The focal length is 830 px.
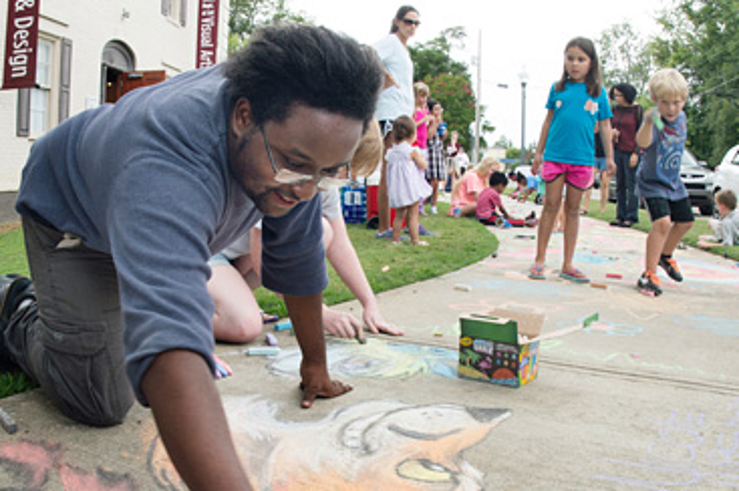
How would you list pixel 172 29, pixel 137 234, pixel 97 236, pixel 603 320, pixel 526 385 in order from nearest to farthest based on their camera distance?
pixel 137 234, pixel 97 236, pixel 526 385, pixel 603 320, pixel 172 29

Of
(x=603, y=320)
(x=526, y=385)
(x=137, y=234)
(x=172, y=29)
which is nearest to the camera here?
(x=137, y=234)

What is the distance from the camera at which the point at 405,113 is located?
26.4 feet

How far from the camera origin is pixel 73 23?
15.8 metres

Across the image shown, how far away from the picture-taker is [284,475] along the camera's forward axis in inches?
102

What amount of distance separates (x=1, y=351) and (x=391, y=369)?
1706 mm

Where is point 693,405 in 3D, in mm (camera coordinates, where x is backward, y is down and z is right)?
(-3441, 665, 1317)

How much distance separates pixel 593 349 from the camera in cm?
434

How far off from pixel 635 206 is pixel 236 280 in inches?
365

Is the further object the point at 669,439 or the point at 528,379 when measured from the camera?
the point at 528,379

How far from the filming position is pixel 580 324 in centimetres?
492

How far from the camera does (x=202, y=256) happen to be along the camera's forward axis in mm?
1745

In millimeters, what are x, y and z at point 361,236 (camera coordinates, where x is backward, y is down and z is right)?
(-9070, -67, -106)

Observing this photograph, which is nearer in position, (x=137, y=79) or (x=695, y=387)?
(x=695, y=387)

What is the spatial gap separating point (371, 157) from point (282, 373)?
1543 millimetres

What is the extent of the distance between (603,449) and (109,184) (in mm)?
1885

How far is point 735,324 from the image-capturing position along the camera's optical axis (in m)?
5.13

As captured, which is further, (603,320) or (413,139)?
(413,139)

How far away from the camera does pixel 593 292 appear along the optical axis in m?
6.01

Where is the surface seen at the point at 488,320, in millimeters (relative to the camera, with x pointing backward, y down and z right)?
(-3610, 336, 503)

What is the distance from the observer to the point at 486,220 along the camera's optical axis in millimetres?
11435

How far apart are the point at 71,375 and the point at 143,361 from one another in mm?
1473

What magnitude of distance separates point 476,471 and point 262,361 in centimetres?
145
